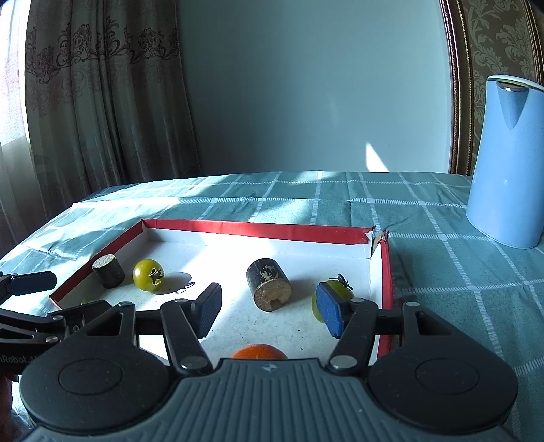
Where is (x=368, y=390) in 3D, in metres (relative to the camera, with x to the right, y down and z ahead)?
(0.022, 0.038, 0.045)

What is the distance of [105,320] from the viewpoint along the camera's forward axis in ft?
0.227

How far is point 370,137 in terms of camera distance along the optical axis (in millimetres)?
900

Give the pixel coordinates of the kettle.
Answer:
(503,163)

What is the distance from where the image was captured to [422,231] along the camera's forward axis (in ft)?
0.973

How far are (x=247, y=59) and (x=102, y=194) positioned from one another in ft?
2.697

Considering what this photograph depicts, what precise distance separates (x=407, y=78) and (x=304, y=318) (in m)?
0.918

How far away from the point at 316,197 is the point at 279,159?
2.419 ft

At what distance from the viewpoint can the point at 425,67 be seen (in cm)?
66.6

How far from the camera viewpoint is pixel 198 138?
4.190 ft

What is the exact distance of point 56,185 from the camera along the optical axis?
2.390 feet

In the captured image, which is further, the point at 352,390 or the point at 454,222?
the point at 454,222

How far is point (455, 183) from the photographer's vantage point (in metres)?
0.441

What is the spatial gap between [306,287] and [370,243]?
0.083 metres

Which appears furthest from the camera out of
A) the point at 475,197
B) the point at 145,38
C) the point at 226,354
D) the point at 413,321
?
the point at 145,38

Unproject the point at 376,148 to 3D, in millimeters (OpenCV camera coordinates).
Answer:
(404, -284, 906)

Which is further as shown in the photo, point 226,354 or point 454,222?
point 454,222

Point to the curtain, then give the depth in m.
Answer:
[101, 101], 0.780 m

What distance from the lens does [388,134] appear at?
0.859m
